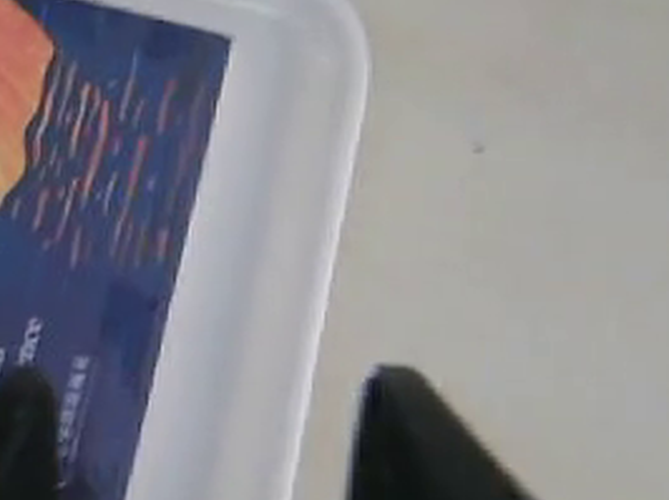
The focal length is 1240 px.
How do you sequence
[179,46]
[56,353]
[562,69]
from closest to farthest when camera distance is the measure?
1. [56,353]
2. [179,46]
3. [562,69]

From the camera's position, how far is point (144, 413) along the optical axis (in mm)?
318

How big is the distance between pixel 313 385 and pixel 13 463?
24.5cm

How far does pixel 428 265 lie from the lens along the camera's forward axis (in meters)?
0.353

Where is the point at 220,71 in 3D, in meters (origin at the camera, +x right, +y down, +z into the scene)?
(-0.032, -0.050, 0.345)

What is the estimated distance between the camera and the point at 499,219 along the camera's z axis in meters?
0.360

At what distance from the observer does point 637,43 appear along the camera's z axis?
38.1cm

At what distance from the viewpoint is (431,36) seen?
0.371 m

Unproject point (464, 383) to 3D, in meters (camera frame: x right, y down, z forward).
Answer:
(0.035, 0.036, 0.347)

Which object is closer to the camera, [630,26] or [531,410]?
[531,410]

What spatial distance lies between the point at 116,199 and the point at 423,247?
0.288 ft

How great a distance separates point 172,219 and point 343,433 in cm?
7.3

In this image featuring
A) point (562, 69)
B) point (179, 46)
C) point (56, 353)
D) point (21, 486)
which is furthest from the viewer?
point (562, 69)

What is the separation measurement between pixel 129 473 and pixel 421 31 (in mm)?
155

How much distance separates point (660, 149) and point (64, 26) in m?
0.177

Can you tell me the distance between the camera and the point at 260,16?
35.6 centimetres

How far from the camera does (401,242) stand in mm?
353

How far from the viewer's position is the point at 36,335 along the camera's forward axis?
1.042 feet

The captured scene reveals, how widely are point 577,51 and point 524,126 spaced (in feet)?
0.100

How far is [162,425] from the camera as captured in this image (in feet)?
1.064

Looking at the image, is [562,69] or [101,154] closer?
[101,154]

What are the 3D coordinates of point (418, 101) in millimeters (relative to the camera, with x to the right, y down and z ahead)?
(25, -44, 365)

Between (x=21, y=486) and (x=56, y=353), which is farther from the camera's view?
(x=56, y=353)
